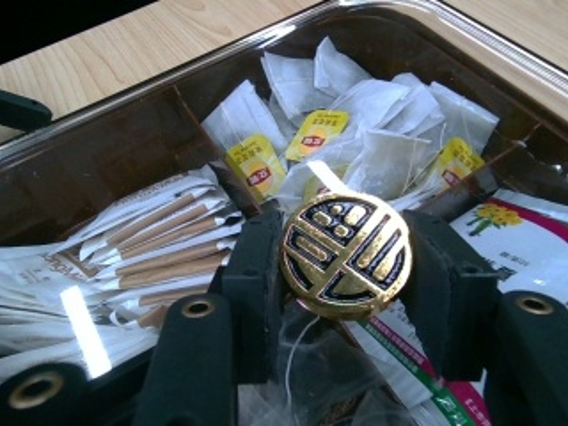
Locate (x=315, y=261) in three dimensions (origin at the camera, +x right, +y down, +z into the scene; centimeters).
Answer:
(0.7, 1.1, 8.9)

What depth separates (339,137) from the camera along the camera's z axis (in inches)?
6.93

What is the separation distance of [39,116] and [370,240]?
26.4 centimetres

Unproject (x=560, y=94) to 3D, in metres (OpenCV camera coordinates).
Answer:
(0.122, -0.052, 0.162)

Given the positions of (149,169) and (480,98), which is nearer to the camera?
(480,98)

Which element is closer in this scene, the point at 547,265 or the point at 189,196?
the point at 547,265

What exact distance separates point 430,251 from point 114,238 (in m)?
0.146

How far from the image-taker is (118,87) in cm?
29.9

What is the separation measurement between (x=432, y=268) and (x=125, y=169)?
0.184 m

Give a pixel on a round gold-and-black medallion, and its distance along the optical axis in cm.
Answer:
(345, 256), 8.9 cm

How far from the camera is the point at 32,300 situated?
157 mm

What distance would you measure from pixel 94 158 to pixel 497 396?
0.201m

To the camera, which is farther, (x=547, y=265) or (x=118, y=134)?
(x=118, y=134)

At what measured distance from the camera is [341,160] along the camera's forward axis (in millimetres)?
171

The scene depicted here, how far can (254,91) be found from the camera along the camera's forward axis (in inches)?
8.15

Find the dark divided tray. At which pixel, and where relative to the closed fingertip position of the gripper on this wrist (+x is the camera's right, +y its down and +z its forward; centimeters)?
(39, 151), offset (-13.0, -3.5, 7.6)

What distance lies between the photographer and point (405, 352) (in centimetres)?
13.5

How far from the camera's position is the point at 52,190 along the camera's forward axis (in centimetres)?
20.2

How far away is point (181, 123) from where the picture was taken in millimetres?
214
